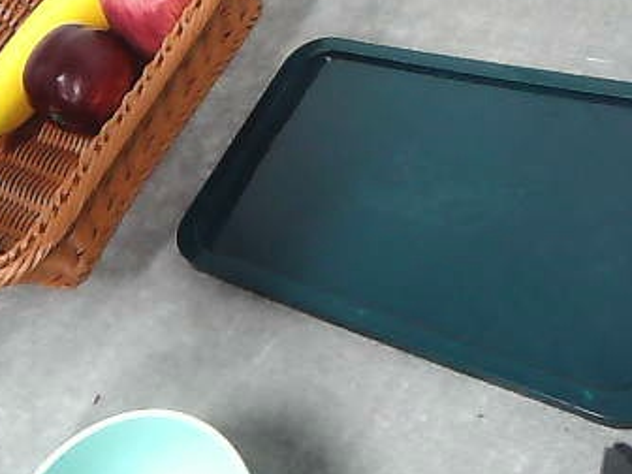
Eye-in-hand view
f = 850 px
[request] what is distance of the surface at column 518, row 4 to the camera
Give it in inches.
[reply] ~18.7 in.
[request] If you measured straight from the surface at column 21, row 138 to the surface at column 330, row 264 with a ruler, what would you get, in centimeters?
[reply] ~25.1 cm.
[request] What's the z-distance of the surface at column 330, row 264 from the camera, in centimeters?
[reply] ~42.3 cm.
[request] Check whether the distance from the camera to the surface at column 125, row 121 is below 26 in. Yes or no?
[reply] Yes.
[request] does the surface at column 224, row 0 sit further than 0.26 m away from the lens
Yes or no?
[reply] Yes.
